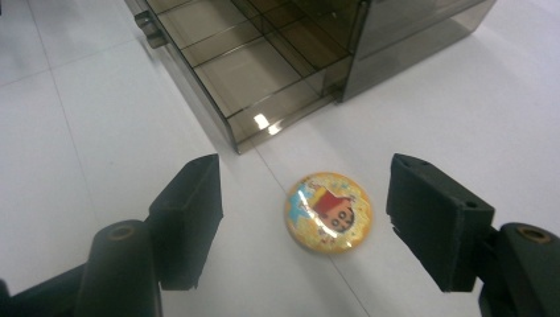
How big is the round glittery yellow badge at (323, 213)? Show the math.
Real size ~ 4.3 cm
Edges: (285, 213), (371, 213)
Apparent size = 371 - 285 = 86 px
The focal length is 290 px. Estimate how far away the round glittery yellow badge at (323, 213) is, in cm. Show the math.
Depth = focal length * real size / apparent size = 290 * 4.3 / 86 = 14.5 cm
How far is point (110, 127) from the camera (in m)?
0.18
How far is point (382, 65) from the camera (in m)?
0.17
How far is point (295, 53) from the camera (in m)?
0.21
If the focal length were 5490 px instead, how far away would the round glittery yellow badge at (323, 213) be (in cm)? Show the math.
Depth = focal length * real size / apparent size = 5490 * 4.3 / 86 = 274.5 cm
